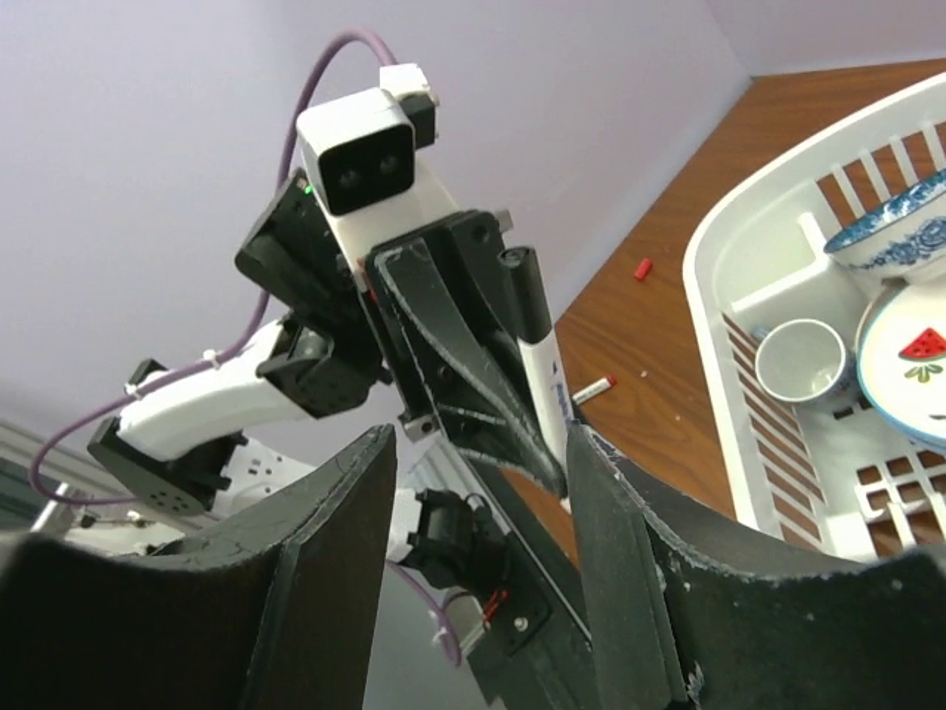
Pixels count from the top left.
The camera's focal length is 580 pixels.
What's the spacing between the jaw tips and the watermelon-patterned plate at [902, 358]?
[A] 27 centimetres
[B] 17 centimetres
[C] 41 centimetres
C
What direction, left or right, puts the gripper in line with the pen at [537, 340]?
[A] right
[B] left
A
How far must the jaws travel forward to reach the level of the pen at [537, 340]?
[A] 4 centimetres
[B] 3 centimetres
A
